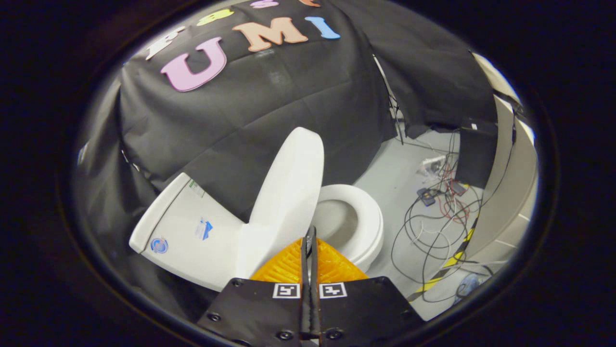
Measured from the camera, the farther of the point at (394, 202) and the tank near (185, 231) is the point at (394, 202).
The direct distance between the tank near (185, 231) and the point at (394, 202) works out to 89 centimeters.
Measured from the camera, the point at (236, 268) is 36 centimeters away.
